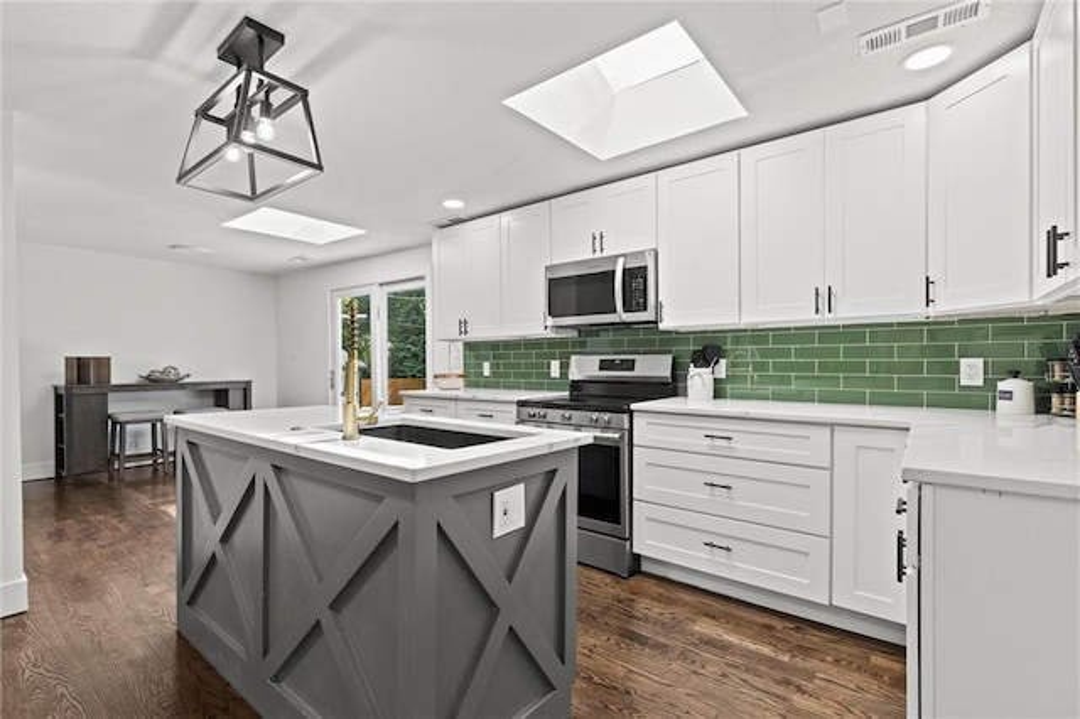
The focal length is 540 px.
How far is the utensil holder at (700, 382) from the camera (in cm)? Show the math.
Endpoints: (700, 367), (700, 401)
Actual size ≈ 20.6 cm
Apparent size = 401 − 367 = 34 px
Distance = focal length × actual size ÷ apparent size = 540 × 20.6 ÷ 34 = 327.2 cm
